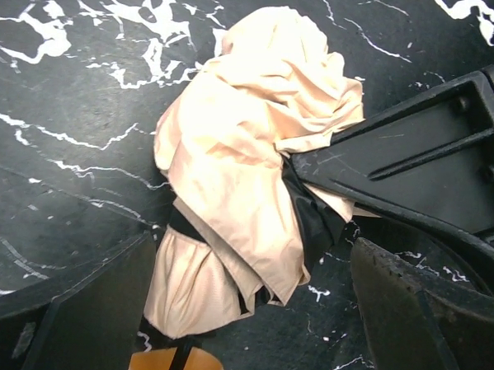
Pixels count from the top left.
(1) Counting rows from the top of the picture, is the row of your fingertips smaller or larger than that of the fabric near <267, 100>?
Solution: larger
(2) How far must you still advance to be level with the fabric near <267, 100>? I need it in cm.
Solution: ~3.9 cm
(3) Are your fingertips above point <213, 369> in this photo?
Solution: yes
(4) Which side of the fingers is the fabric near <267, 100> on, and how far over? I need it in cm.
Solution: 0.7 cm right
